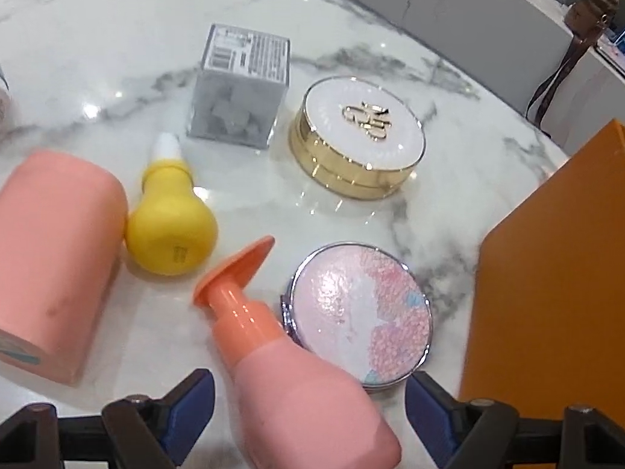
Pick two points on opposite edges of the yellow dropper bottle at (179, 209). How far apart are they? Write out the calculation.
Physical size: about 3.3 cm
Opposite edges: (140, 196), (217, 223)
Size in pixels = sqrt((217 - 140)^2 + (223 - 196)^2) = 82 px
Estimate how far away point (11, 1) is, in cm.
24.3
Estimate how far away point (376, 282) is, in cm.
20.8
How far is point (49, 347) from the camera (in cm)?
11.9
